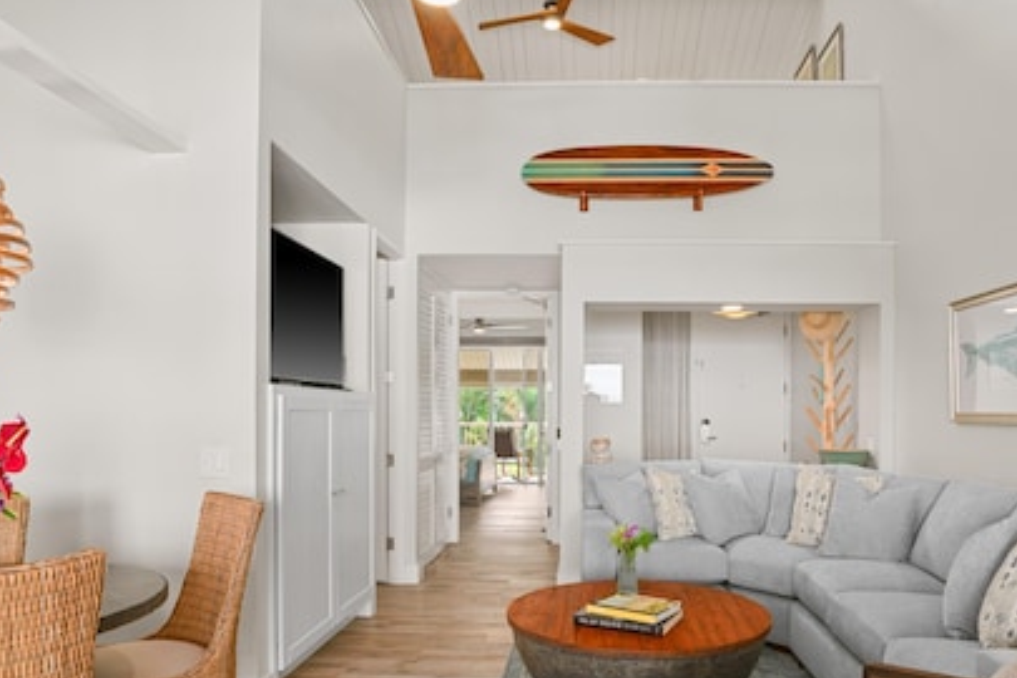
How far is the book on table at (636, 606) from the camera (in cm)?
286.3
